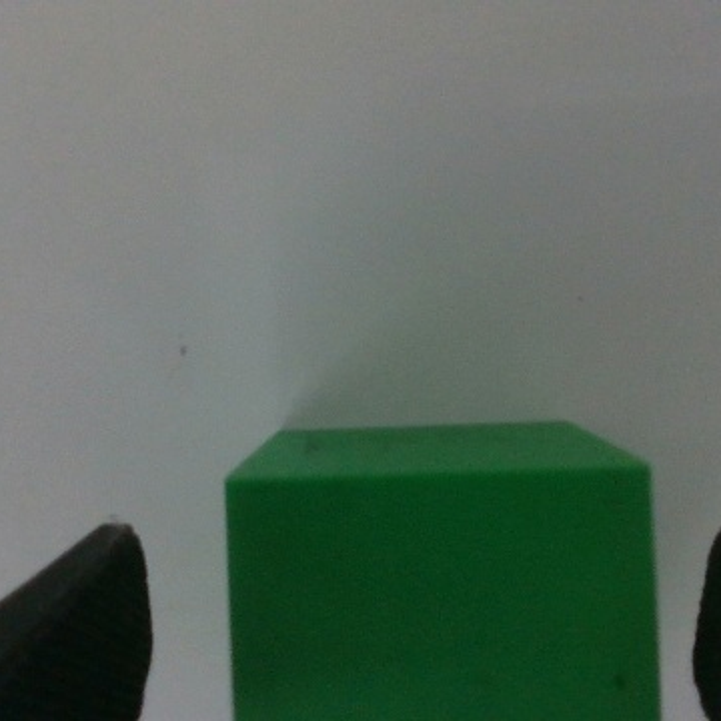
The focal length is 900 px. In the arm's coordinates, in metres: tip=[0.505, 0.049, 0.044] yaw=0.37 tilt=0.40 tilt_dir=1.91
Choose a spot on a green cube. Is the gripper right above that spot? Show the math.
Green cube: at (439, 571)
Where the gripper would land: (415, 609)
Error right in the image ≈ 0.002 m
Error up in the image ≈ 0.008 m
Image right, in the arm's axes = (cos(yaw), sin(yaw)) = (cos(0.37), sin(0.37)) = (0.932, 0.362)
Image up, in the arm's axes = (-sin(yaw), cos(yaw)) = (-0.362, 0.932)
Move = error right · image right + error up · image up = 0.002 · (0.932, 0.362) + 0.008 · (-0.362, 0.932) = (-0.001, 0.008) m
New position = tip + move = (0.505, 0.049) + (-0.001, 0.008) = (0.504, 0.057) m
Distance to move = √((-0.001)² + 0.008²) = 0.008 m
Lined up (within 0.02 m)? 0.008 < 0.02, so yes
